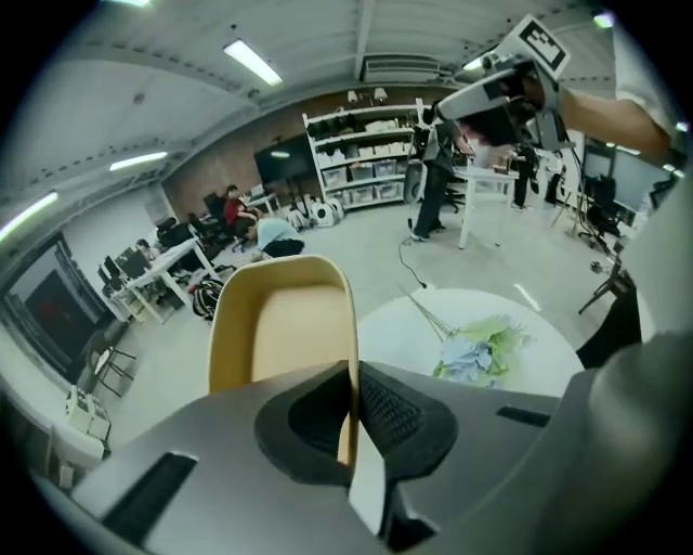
The spot at (371, 291) or the spot at (378, 175), which one's closer?
=> the spot at (371, 291)
how far away is the spot at (297, 214) from the camera in this shot
=> 9.5 feet
From where the camera is, is the spot at (458, 203) the more distant one compared to the spot at (213, 210)? True or false?
=> false
I'd like the distance from the camera to the spot at (395, 228).
=> 7.9 feet
Estimate how far from the lens the spot at (461, 196) is.
=> 8.8 feet
